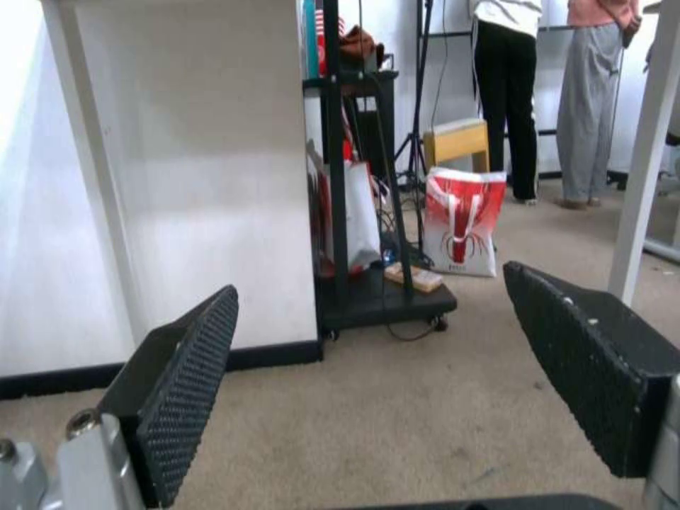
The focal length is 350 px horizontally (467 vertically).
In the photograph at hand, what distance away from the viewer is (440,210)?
134.1 centimetres

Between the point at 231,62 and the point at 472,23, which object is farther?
the point at 472,23

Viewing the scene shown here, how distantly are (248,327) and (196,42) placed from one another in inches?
20.58

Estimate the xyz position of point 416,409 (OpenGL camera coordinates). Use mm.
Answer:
(167, -246, -768)

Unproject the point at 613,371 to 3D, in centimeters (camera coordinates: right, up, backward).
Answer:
(5.9, -1.8, -7.4)

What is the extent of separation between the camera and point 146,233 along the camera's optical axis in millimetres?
832

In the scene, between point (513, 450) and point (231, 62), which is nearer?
point (513, 450)

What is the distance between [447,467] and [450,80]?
2627 millimetres

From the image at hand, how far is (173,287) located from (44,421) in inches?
14.32

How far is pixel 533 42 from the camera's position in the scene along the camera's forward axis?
2012 millimetres

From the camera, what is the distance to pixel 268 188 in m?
0.834

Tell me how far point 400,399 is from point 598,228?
1.619 metres

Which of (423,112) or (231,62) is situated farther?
(423,112)

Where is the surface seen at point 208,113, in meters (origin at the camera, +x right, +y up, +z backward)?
(-0.304, 0.254, -0.784)

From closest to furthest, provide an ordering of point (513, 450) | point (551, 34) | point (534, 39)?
point (513, 450), point (534, 39), point (551, 34)

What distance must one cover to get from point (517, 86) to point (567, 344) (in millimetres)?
2376

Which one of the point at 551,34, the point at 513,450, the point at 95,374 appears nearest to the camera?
the point at 513,450

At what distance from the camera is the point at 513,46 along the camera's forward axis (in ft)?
6.549

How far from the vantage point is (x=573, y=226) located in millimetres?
1849

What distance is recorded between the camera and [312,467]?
647 mm

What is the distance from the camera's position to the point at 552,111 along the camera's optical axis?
9.081 ft

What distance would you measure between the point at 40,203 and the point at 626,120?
3515 mm

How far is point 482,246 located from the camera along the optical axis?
1.321 m
